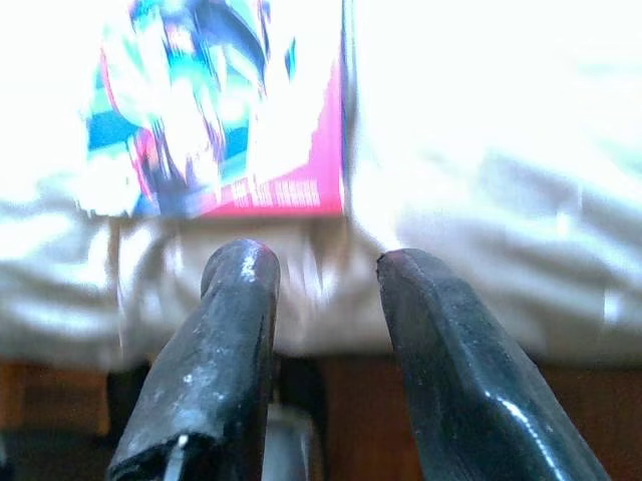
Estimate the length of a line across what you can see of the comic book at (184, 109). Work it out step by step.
Real span ≈ 15.9 cm
Edge pixels: (87, 109), (341, 109)
Apparent span = 341 - 87 = 254 px
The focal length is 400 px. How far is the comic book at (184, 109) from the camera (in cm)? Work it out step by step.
Depth = focal length · real span / apparent span = 400 · 15.9 / 254 = 25.0 cm
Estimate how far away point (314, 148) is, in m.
0.225
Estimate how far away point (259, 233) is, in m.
0.237
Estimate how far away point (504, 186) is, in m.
0.222
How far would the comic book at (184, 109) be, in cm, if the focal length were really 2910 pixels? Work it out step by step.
Depth = focal length · real span / apparent span = 2910 · 15.9 / 254 = 182.2 cm
